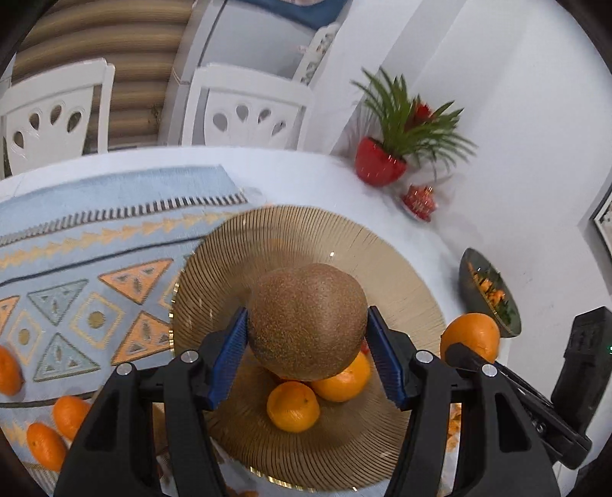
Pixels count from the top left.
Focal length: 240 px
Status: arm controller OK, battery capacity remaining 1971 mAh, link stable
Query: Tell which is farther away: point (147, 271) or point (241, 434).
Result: I'd go with point (147, 271).
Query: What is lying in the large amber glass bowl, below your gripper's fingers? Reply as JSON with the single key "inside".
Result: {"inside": "orange citrus fruits"}
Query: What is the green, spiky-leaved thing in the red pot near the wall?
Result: A potted plant
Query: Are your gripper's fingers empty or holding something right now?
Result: Holding something
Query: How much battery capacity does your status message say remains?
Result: 1971 mAh
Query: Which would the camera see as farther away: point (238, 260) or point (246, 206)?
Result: That's point (246, 206).
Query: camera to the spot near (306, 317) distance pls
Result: 87mm from the camera.
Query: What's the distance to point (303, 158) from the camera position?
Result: Maybe 577mm.
